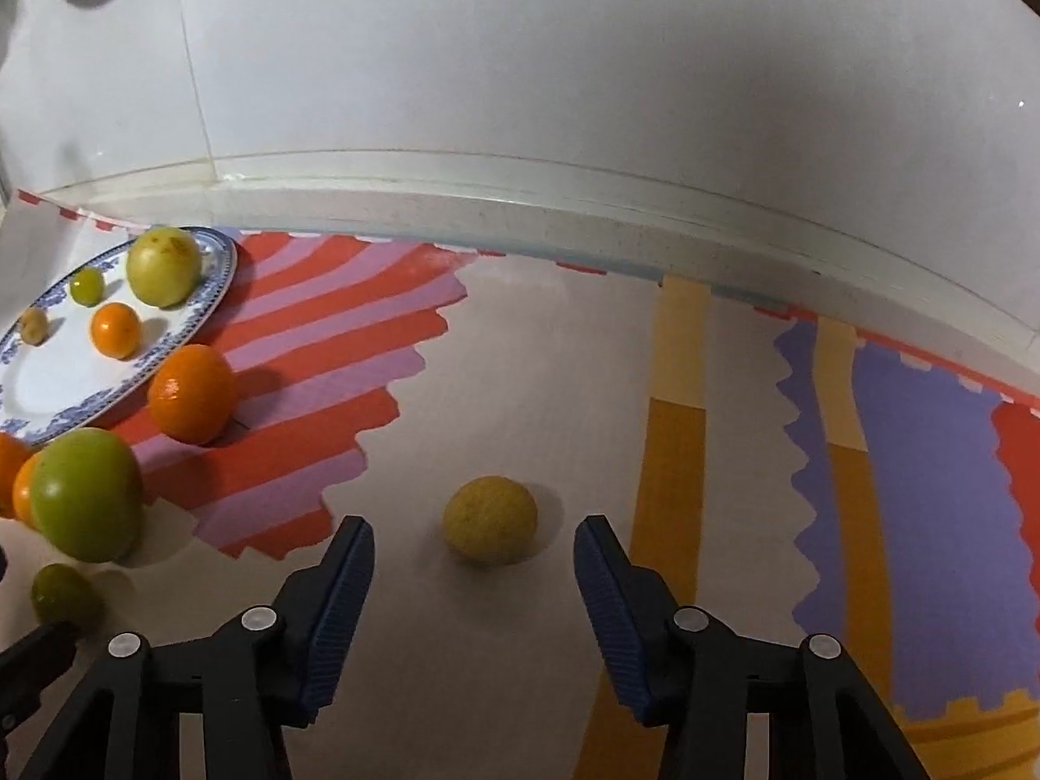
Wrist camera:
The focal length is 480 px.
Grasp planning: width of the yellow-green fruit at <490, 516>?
28 millimetres.
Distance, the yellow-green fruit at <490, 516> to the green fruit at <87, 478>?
132 millimetres.
